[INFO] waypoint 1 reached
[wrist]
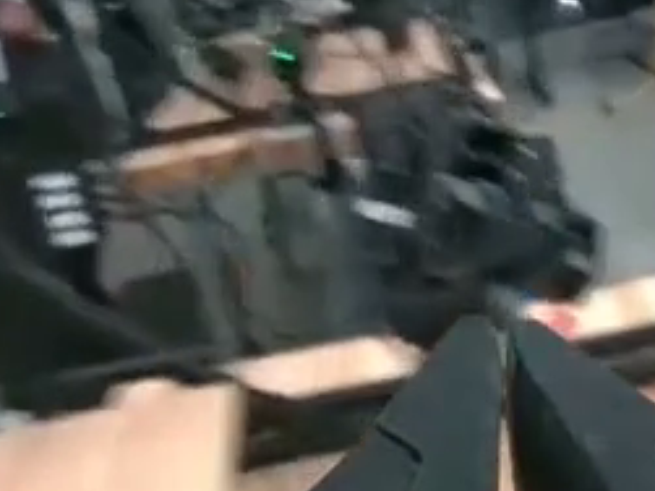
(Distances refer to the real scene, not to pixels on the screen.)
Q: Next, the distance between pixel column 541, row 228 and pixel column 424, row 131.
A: approx 0.12m
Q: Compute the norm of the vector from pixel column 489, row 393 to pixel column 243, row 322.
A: That's roughly 1.92m.
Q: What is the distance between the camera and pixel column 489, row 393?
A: It's about 0.08m away.
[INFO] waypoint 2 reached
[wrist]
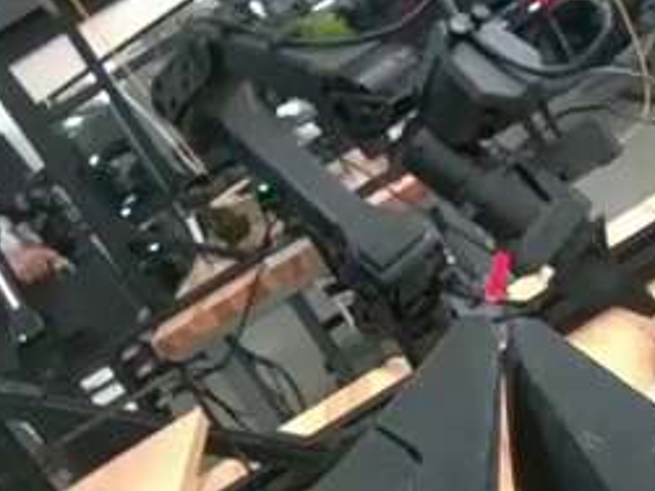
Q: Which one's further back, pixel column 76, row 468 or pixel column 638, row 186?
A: Pixel column 638, row 186 is deeper.
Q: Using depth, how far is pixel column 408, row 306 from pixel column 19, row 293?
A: It comes to 1.51m.
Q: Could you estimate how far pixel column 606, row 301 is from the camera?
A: Approximately 0.56m.
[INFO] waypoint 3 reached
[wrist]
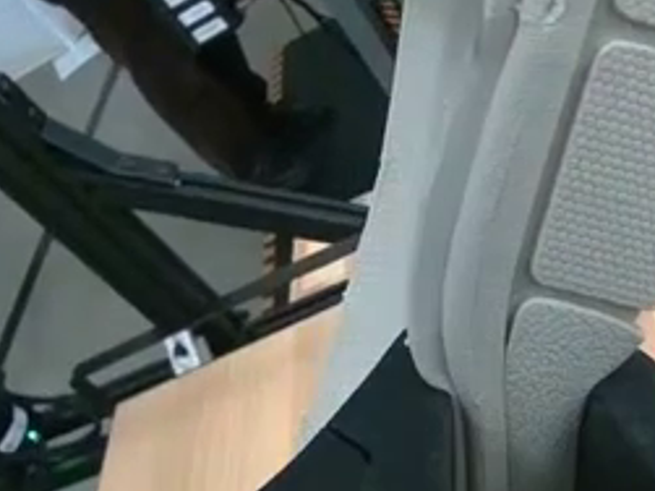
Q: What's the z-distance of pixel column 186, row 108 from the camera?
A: It's 1.96m away.
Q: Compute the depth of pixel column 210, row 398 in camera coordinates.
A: About 0.45m from the camera.
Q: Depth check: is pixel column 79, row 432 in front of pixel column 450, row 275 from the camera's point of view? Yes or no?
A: no
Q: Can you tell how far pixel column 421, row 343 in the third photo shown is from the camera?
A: Somewhere near 0.09m.
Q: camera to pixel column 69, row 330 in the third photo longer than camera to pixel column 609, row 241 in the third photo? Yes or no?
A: yes
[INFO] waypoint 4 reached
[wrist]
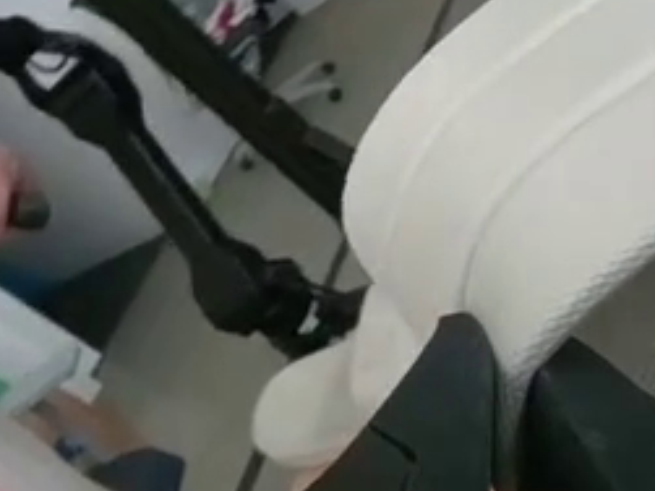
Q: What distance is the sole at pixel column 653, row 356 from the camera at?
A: About 0.14m.
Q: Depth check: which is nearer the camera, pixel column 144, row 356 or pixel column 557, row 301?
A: The nearer one is pixel column 557, row 301.
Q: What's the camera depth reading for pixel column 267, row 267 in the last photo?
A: Its depth is about 0.92m.
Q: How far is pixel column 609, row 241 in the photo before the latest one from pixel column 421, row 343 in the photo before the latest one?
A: ~0.02m
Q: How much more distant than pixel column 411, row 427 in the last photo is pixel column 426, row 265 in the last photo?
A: It's 0.04m deeper.
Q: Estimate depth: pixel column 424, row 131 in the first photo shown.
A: Depth: 0.60m.
